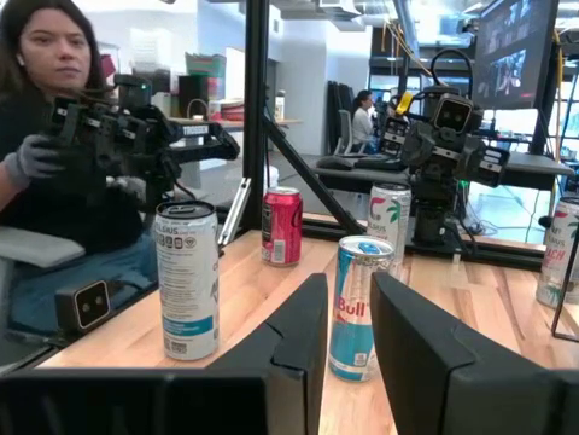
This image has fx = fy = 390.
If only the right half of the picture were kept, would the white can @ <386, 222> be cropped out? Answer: no
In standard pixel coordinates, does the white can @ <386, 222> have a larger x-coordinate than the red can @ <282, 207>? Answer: yes
